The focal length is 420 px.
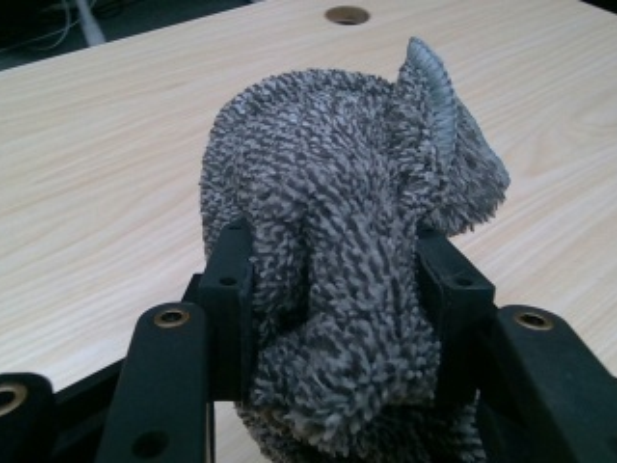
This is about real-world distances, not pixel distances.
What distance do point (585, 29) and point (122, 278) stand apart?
1.674ft

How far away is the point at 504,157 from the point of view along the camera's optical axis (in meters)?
0.315

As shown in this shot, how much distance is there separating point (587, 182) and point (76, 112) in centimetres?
39.6

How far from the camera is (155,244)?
254mm

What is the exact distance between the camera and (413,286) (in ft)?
0.281

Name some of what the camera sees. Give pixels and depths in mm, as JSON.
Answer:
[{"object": "grey fuzzy cloth", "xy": [346, 251], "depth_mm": 84}]

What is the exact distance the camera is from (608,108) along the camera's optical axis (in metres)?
0.358

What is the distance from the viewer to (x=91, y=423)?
0.208 feet

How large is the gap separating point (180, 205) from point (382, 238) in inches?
8.40

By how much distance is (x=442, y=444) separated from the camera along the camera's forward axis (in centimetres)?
8.3

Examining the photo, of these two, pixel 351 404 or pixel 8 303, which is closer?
pixel 351 404

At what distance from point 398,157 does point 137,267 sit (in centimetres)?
19.1

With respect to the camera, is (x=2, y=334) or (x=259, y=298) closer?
(x=259, y=298)

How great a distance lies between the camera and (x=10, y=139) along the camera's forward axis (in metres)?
0.315

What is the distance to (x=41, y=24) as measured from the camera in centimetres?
176.4

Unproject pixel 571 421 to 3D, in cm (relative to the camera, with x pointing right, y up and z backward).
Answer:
(3.1, -2.3, -5.1)

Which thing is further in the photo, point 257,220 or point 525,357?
point 257,220

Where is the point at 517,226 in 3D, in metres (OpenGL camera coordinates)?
(0.133, 0.003, -0.271)
